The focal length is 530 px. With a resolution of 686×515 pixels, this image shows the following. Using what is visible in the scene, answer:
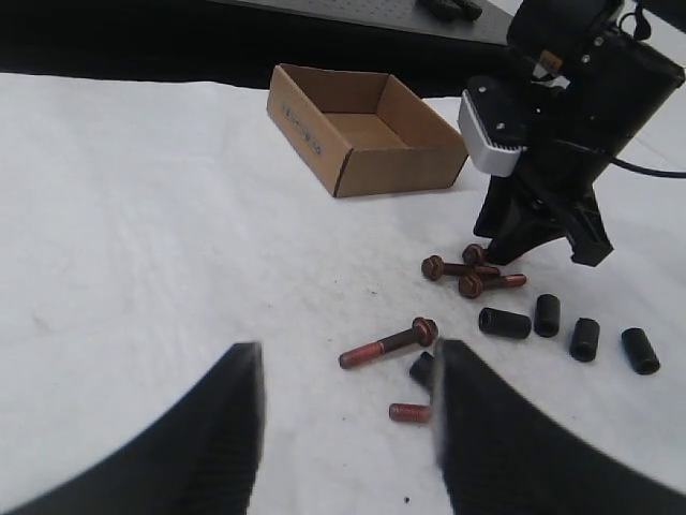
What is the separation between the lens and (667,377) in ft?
1.313

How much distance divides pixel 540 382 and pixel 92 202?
32.5 centimetres

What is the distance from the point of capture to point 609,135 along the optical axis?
32.8 centimetres

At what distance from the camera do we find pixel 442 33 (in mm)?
766

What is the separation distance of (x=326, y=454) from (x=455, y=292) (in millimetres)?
176

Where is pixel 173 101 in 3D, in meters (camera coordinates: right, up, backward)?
(-0.163, 0.127, -0.507)

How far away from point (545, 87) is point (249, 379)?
1.079ft

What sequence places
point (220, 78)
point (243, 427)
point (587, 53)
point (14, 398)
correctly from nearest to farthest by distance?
point (243, 427) → point (14, 398) → point (587, 53) → point (220, 78)

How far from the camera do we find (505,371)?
353 millimetres

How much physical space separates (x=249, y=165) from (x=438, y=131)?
19.8 cm

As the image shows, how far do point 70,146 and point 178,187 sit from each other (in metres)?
0.087

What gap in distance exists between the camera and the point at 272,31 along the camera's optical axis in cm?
67.4

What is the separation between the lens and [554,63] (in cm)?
33.2

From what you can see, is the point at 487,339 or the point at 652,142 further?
the point at 652,142

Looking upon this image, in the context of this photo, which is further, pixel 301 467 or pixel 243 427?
pixel 301 467

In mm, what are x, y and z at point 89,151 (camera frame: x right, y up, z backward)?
(-194, 63, -406)

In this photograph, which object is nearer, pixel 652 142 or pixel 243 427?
pixel 243 427

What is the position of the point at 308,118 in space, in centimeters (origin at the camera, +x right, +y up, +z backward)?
(-3.2, 10.3, -46.9)

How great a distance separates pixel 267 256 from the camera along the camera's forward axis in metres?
0.370

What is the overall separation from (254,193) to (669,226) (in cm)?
48.7

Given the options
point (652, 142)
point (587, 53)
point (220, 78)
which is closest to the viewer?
point (587, 53)

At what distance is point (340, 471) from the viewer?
0.868 feet

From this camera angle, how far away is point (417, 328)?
0.344 m
